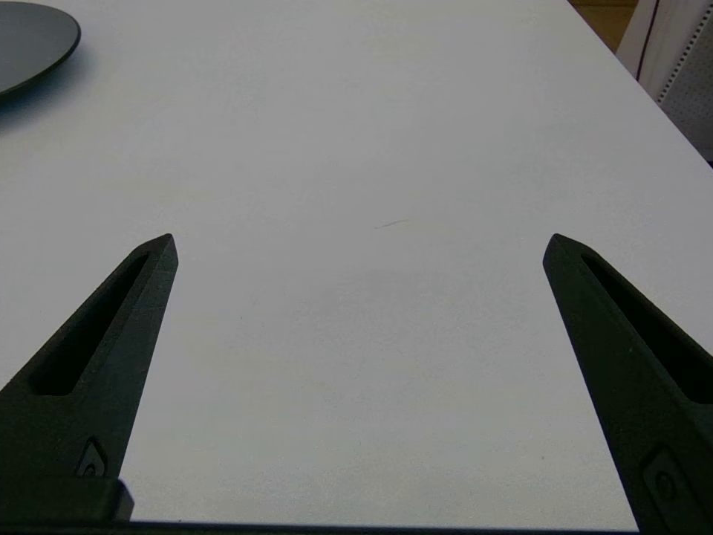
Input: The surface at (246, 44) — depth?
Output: ~43.5 centimetres
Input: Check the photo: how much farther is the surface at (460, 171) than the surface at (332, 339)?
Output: ~9.4 centimetres
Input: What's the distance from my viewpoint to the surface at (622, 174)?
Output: ~33.9 centimetres
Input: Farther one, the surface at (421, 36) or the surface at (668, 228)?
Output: The surface at (421, 36)
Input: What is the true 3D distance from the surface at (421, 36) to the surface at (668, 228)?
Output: ~28.1 centimetres
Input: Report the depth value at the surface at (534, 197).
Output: ~31.8 centimetres
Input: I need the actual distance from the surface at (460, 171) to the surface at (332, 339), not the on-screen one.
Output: ~16.0 centimetres
